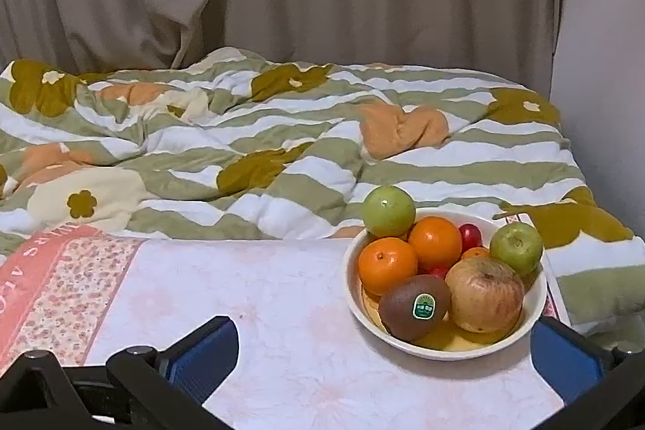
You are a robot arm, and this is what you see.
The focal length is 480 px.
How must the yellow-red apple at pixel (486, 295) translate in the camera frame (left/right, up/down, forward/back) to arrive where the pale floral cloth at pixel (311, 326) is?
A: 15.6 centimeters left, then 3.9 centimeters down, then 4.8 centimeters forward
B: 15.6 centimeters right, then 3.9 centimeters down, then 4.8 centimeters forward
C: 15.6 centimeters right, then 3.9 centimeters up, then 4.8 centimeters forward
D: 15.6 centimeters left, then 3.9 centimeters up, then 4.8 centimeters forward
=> A
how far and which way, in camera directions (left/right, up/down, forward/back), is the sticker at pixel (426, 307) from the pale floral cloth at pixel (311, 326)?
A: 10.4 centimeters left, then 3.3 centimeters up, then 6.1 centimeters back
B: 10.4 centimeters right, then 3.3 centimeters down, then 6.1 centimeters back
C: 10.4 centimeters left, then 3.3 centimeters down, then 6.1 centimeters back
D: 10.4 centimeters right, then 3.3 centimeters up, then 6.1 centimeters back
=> D
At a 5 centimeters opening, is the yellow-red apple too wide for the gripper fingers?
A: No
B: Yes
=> B
